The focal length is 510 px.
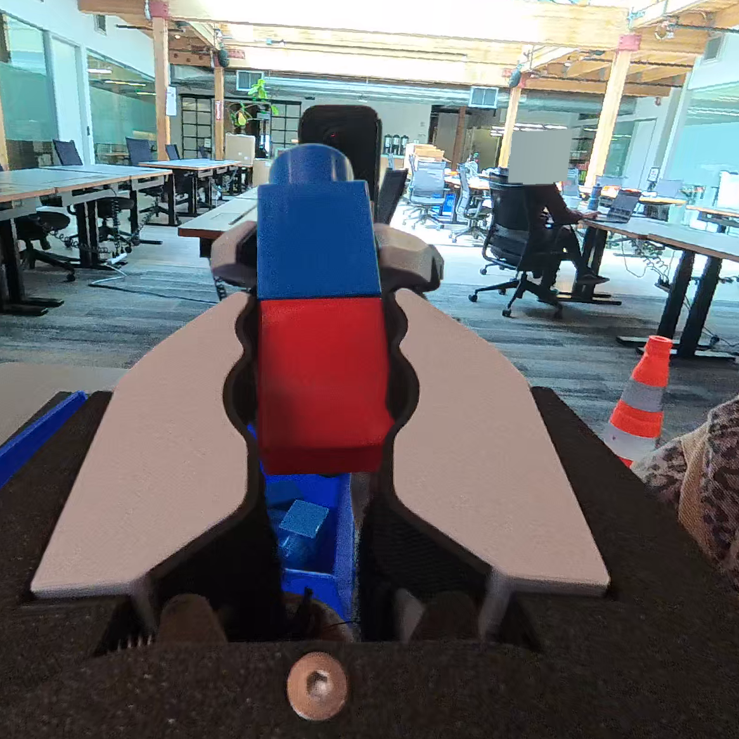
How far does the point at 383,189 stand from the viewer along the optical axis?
7.359 feet

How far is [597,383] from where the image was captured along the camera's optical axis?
281.1 cm

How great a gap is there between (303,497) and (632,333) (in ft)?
12.247

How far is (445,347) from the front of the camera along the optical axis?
0.346 feet

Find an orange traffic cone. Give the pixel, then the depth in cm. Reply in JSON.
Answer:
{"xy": [642, 395], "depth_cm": 126.9}

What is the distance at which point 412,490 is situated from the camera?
0.076m

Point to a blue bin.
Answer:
[0,467]

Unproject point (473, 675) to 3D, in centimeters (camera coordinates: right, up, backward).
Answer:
(1.0, -3.0, -5.4)

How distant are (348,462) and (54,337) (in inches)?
120.19

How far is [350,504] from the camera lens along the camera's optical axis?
1.522 feet

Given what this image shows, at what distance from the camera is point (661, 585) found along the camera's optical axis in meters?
0.068

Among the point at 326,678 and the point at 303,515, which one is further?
the point at 303,515

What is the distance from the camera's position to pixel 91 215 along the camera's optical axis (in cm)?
388.3

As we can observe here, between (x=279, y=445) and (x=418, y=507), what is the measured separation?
56 mm

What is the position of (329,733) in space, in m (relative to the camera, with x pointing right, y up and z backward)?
(-0.004, -0.033, -0.049)

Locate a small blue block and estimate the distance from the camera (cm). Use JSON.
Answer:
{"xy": [303, 521], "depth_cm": 42.0}

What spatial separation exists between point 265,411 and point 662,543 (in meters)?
0.081

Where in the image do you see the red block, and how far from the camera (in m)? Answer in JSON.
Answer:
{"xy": [319, 375], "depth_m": 0.122}

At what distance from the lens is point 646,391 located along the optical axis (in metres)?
1.264
